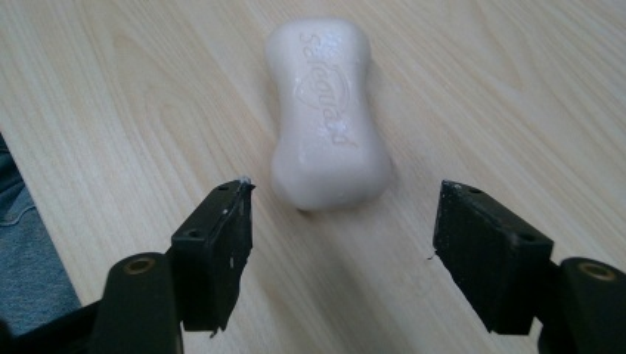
Tell me which of the surface at (x=220, y=239) and the surface at (x=360, y=30) sits nearer to the lens.
the surface at (x=220, y=239)

Find the distance between the surface at (x=293, y=232) and the camera. Report lengths in cm. Round it.
15 centimetres

Could you tell me how far apart the wooden table @ (x=516, y=89) and the surface at (x=495, y=183) really are, in cm? Round it.
6 centimetres

Please tell me the depth of the wooden table @ (x=516, y=89) as seen from the camera. Report lengths in cm. Round it.
18 centimetres

Let me know the depth of the surface at (x=381, y=81). Report lengths in cm. Round it.
17 centimetres

